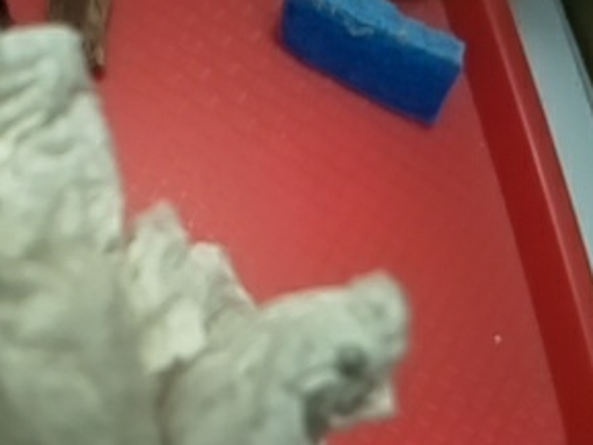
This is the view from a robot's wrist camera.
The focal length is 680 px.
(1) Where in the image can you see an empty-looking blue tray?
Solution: Empty-looking blue tray not found.
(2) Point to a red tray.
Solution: (462, 267)
